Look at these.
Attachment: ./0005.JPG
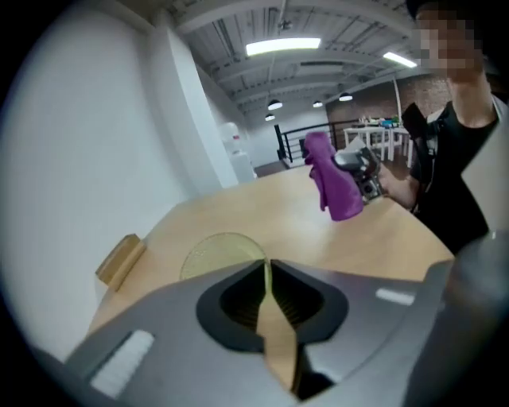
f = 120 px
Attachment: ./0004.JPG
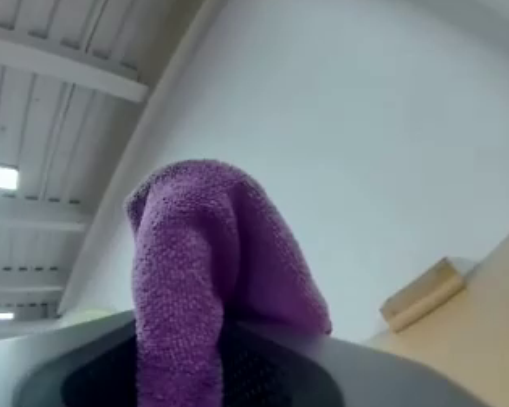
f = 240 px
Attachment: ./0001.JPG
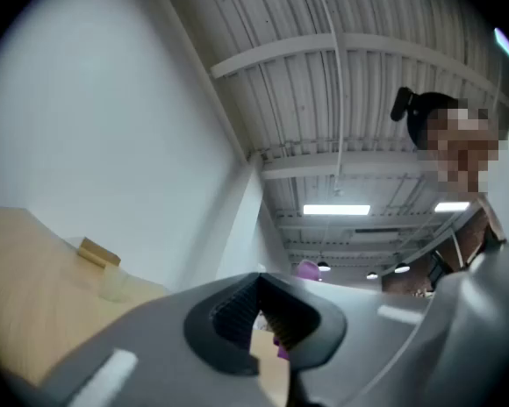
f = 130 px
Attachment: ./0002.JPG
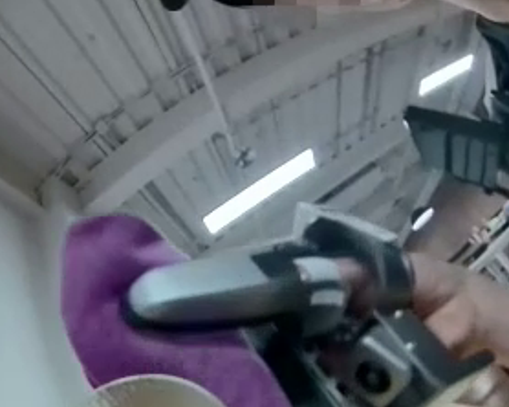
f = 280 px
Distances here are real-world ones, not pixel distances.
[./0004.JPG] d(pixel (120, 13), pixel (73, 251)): 2716 mm
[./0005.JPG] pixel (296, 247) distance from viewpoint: 224 mm
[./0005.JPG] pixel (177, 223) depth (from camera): 482 mm
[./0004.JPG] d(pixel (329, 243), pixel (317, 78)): 611 mm
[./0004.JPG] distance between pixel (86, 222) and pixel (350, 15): 2608 mm
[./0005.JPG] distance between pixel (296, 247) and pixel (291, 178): 344 mm
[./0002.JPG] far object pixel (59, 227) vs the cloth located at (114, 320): pixel (59, 227)
